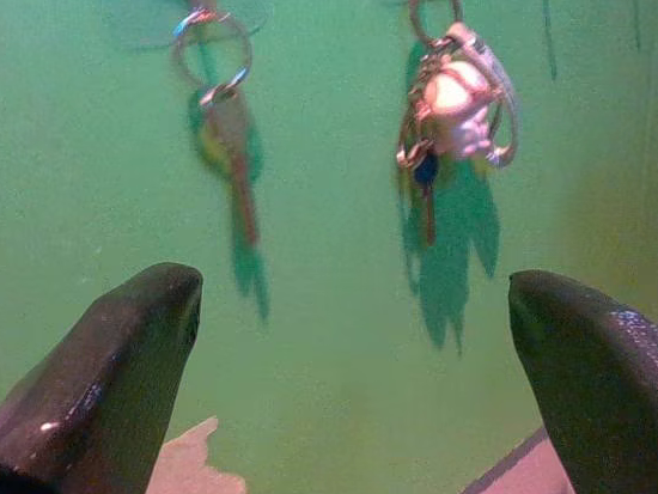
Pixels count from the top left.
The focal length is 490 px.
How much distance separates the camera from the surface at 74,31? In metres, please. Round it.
0.13 metres

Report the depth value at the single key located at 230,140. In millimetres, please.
159 millimetres

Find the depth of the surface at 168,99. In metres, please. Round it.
0.14 metres

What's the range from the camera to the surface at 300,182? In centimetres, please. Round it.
18 centimetres

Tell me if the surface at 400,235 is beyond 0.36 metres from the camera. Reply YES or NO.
NO

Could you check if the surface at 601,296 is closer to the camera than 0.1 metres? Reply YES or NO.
YES

